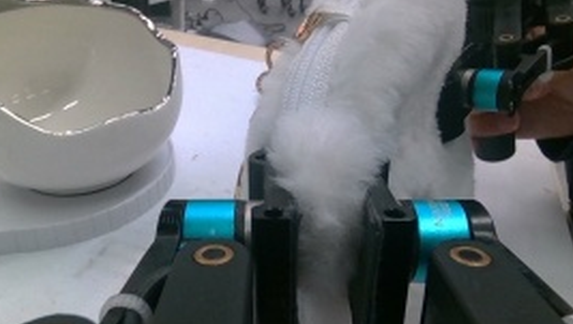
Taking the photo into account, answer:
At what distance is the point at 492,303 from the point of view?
6.2 cm

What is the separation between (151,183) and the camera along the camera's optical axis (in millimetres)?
298

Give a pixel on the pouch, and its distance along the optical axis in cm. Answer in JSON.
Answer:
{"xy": [374, 61], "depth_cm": 11.5}

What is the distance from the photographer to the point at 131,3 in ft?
4.42

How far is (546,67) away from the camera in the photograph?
0.19m

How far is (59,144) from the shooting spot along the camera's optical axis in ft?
0.75

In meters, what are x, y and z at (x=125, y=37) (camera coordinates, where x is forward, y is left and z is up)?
(0.307, 0.106, 0.082)

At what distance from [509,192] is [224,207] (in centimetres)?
32.4

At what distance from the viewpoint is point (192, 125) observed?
403 millimetres

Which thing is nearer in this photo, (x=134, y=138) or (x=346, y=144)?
(x=346, y=144)

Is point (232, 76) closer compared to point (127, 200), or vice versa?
point (127, 200)

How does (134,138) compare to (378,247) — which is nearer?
(378,247)

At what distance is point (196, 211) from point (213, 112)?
0.35 meters

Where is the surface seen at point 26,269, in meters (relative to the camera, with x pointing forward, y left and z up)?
(0.239, 0.137, -0.057)

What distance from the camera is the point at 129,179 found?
0.975ft

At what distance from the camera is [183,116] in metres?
0.41

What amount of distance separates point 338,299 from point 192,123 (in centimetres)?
32.8

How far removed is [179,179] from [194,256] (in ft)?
0.87
